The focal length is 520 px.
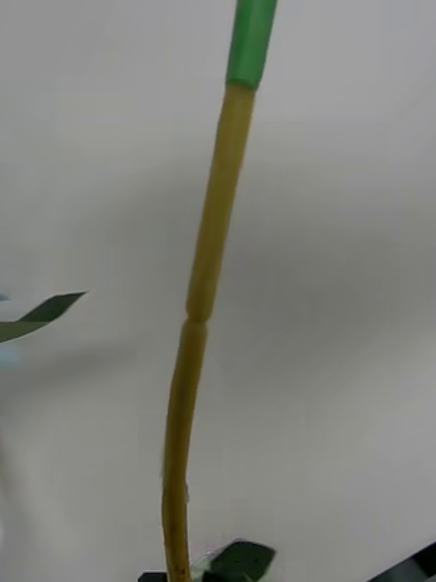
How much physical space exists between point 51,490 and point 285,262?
23.1cm

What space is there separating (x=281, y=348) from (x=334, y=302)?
0.186 ft

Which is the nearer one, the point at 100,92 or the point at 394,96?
the point at 100,92

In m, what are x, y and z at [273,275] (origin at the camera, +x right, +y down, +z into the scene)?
(0.041, -0.011, 0.385)

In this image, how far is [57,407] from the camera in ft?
1.087

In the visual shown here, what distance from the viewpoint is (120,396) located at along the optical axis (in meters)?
0.347

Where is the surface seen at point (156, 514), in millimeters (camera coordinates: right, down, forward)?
(-44, 162, 360)

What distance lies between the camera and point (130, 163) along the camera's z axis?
13.48 inches

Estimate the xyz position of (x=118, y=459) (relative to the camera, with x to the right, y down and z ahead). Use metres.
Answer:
(-0.069, 0.117, 0.348)

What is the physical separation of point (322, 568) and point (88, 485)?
217 millimetres

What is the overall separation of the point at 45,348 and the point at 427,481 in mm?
351

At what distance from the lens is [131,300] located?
1.138 ft

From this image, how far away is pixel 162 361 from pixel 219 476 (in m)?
0.101

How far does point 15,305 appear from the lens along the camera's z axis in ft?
1.046

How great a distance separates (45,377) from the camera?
32.8 centimetres

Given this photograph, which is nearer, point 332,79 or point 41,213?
point 41,213

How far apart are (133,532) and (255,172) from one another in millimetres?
272

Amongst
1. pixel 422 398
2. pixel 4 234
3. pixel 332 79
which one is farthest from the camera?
pixel 422 398

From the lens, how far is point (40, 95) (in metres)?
0.320

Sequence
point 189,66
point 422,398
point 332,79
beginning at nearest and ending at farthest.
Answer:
point 189,66, point 332,79, point 422,398

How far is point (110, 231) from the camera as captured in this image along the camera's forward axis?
340 mm

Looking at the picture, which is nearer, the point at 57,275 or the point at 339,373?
the point at 57,275

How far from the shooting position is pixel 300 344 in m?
0.397
